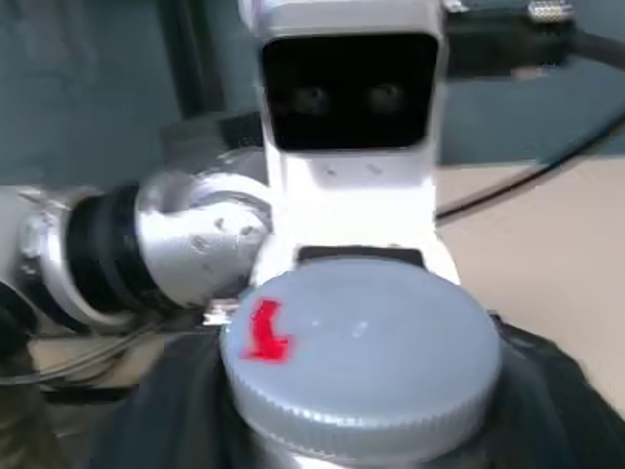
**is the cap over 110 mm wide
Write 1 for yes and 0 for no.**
0

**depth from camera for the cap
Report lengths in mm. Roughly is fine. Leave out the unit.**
107

